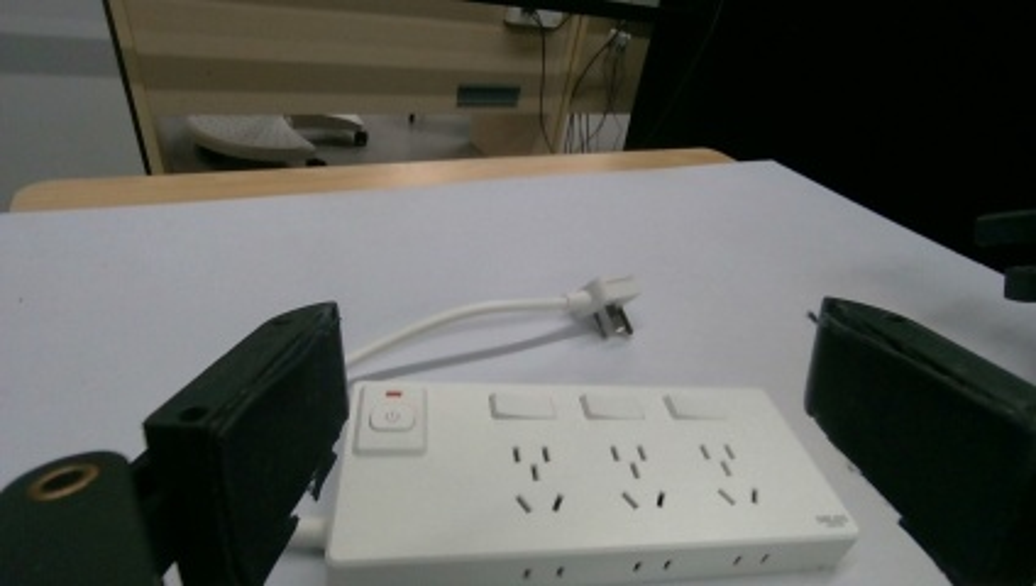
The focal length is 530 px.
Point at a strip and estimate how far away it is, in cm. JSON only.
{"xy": [587, 482], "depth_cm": 21.8}
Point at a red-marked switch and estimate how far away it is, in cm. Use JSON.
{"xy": [392, 423], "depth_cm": 22.0}
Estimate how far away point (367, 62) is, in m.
1.420
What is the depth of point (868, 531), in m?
0.249
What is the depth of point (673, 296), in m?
0.395
